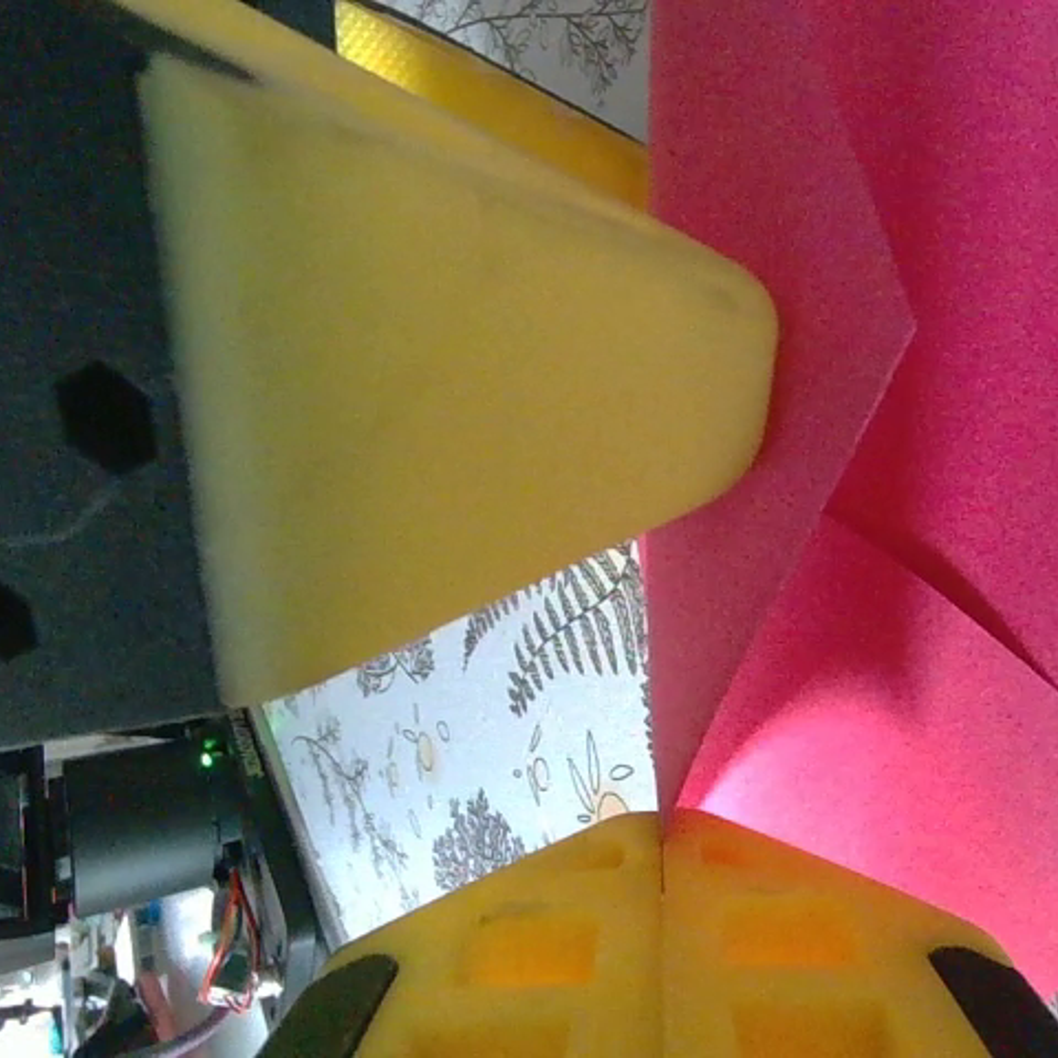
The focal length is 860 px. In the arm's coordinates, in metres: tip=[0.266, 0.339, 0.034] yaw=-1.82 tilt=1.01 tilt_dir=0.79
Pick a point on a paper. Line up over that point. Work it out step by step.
Paper: at (880, 739)
Spot straight below the gripper: (796, 816)
Offset right in the picture ≈ 0.013 m
Offset up in the picture ≈ 0.013 m
Picture right, in the arm's axes = (cos(yaw), sin(yaw)) = (cos(-1.82), sin(-1.82)) = (-0.247, -0.969)
Picture up, in the arm's axes = (-sin(yaw), cos(yaw)) = (0.969, -0.247)
Move = offset right × picture right + offset up × picture up = 0.013 × (-0.247, -0.969) + 0.013 × (0.969, -0.247) = (0.009, -0.016) m
New position = tip + move = (0.266, 0.339) + (0.009, -0.016) = (0.275, 0.323) m
Length of the move = √(0.009² + (-0.016)²) = 0.018 m
Lined up already (within 0.02 m)? 0.018 < 0.02, so yes
